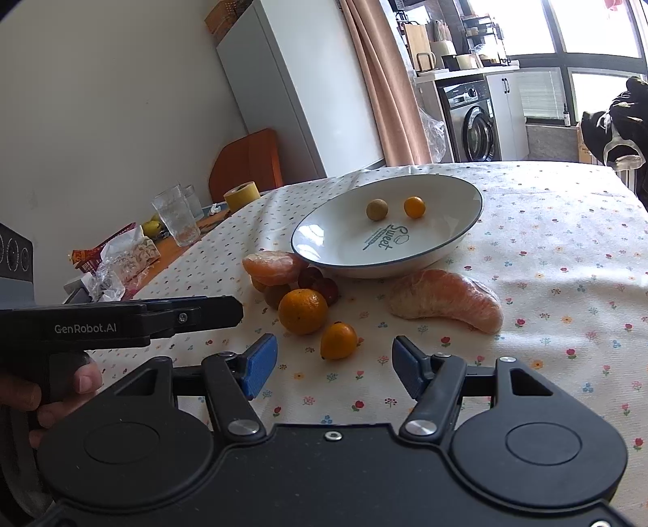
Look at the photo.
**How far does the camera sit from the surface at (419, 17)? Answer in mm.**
around 1933 millimetres

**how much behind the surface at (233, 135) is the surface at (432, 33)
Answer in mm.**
around 506 millimetres

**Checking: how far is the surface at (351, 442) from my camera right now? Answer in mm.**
around 52 millimetres

